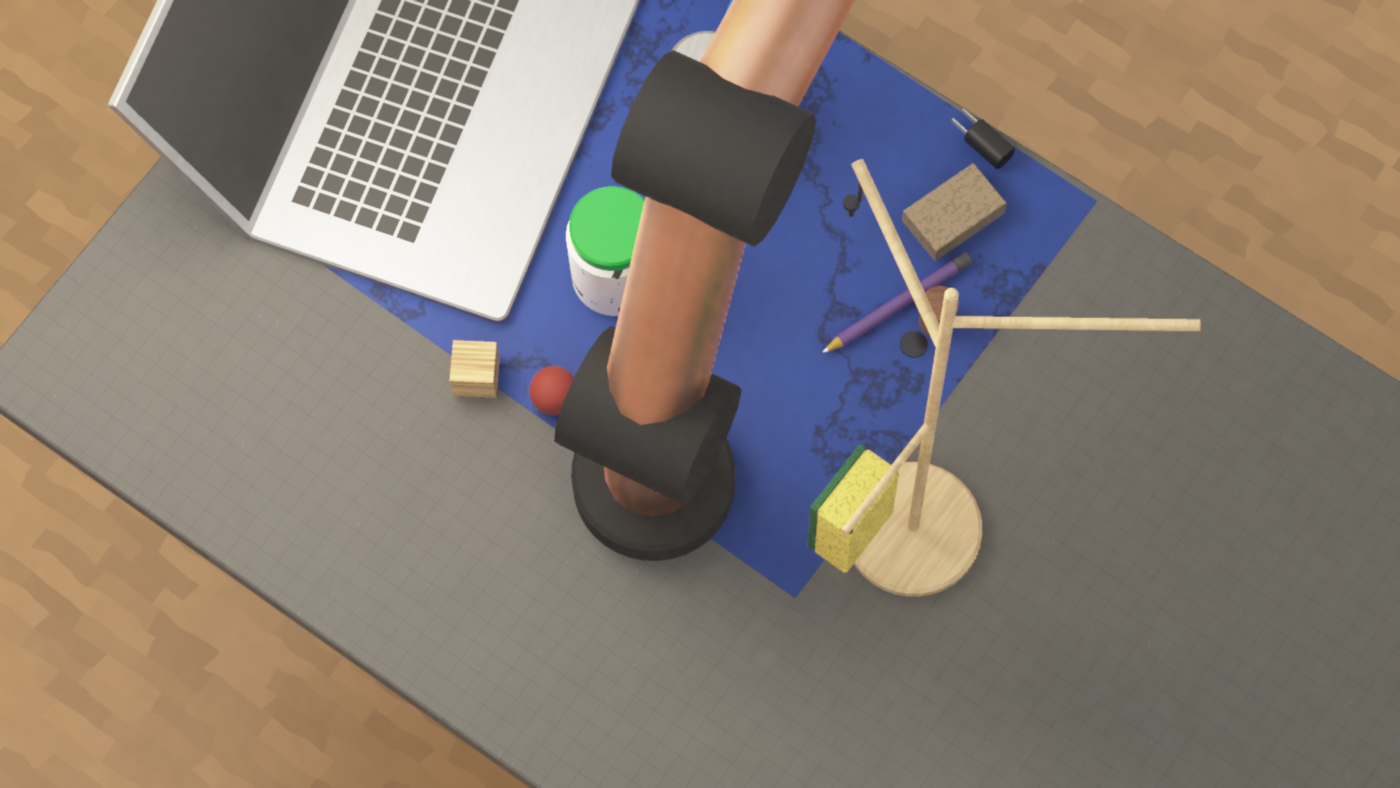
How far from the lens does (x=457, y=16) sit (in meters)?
2.672

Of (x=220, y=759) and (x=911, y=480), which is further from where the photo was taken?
(x=220, y=759)

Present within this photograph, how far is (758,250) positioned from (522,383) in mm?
227

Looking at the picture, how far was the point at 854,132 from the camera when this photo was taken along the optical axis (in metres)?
2.643

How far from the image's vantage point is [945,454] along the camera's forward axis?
2.544 meters

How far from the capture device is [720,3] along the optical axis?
8.812 ft

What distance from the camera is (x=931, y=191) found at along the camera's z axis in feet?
8.606

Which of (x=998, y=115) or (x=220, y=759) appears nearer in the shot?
(x=220, y=759)

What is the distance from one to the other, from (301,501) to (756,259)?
42.6 centimetres

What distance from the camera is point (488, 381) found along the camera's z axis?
2532 millimetres

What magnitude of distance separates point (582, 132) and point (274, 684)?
3.275ft

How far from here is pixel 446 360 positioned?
2.578m

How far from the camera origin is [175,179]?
2637 millimetres

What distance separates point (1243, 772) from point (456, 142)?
83.0cm

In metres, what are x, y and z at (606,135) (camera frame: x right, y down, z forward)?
(-0.079, -0.219, 2.645)

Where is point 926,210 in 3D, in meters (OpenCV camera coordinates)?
(0.188, -0.152, 2.592)

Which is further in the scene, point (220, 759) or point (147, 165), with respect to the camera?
point (147, 165)
